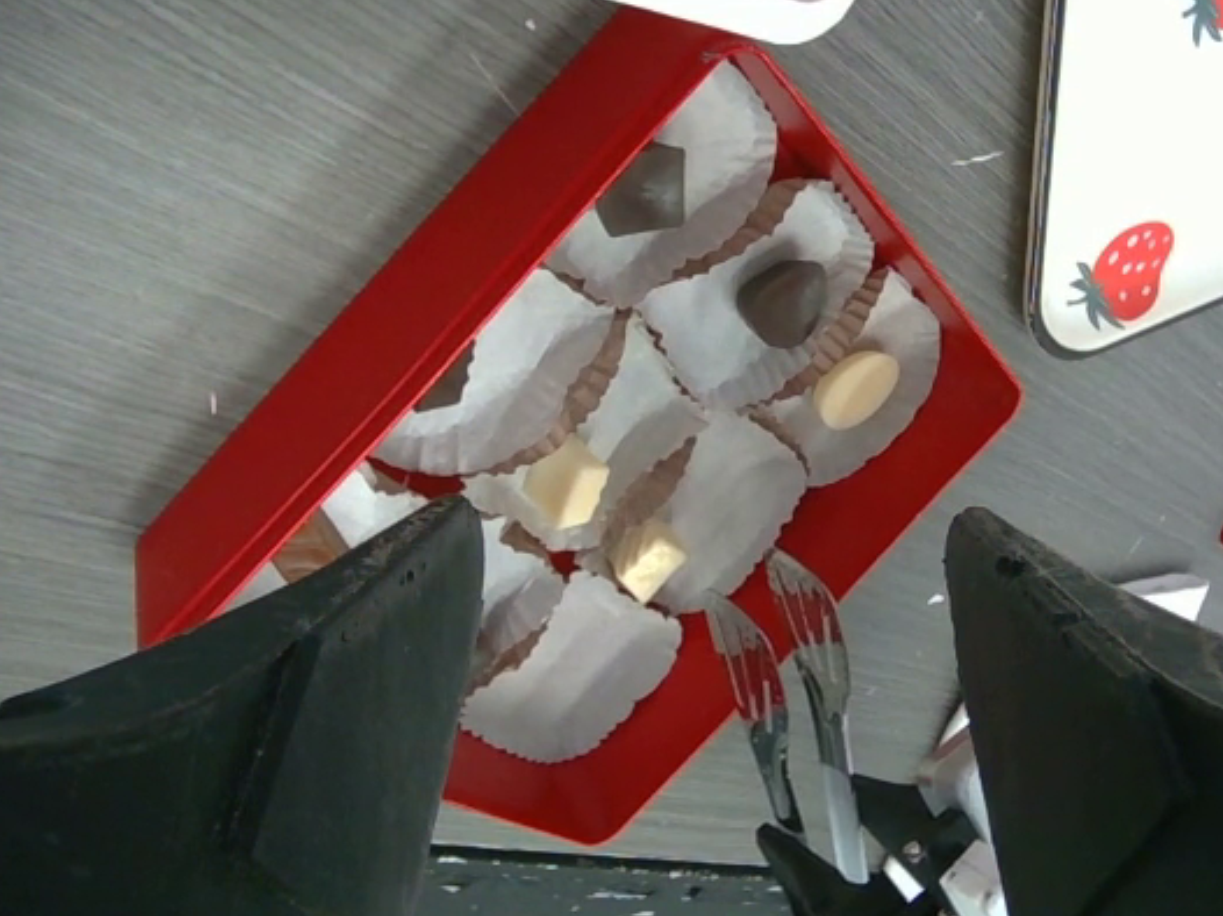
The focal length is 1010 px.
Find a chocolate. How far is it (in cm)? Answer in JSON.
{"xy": [780, 298], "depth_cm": 36.2}
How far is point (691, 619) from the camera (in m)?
0.42
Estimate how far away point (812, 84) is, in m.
0.35
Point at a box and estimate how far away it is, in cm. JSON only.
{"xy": [382, 352], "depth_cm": 28.1}
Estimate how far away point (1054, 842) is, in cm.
9.9
